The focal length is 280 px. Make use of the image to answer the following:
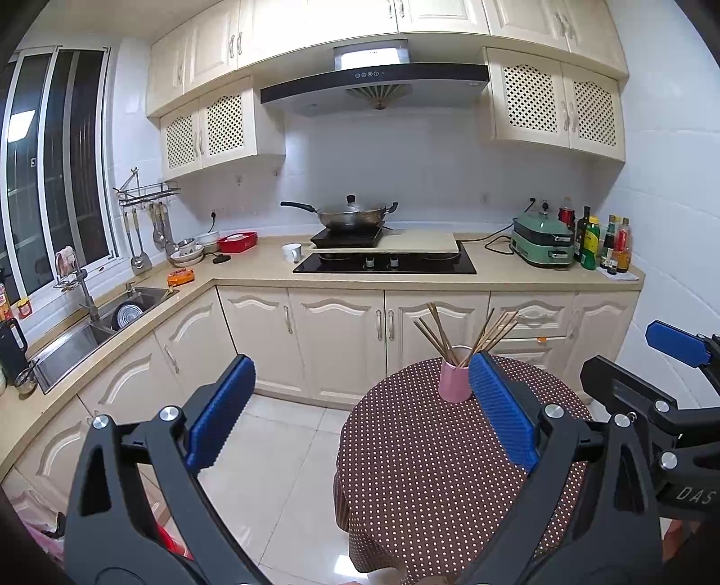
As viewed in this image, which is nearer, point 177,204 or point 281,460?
point 281,460

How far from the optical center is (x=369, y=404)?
1.837ft

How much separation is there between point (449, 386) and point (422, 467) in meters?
0.185

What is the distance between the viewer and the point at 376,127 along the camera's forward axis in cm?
127.0

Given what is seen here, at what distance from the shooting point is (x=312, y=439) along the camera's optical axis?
1.164 metres

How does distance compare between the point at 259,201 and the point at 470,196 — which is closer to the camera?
the point at 470,196

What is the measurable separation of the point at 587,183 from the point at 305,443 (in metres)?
2.007

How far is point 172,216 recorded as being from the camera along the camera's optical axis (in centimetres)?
140.5

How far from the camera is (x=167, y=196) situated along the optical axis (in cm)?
133.9

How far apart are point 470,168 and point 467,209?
0.218 meters

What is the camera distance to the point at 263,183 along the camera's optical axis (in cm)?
150.2

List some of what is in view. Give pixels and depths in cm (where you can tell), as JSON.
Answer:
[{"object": "lidded wok", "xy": [353, 215], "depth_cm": 110.9}, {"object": "sink", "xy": [90, 333]}, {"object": "green cooker", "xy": [542, 240], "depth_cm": 92.8}, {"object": "counter", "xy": [495, 277], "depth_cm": 92.7}]

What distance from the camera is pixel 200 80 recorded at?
0.921m

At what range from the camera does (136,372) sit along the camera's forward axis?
2.233ft

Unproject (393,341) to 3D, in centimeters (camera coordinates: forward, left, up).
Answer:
(107.7, -12.4, -25.1)

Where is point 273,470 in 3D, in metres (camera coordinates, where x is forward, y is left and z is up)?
(0.973, 0.394, -0.859)

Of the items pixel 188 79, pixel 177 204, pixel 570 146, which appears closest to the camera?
pixel 570 146

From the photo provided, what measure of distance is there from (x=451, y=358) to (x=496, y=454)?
0.231 m
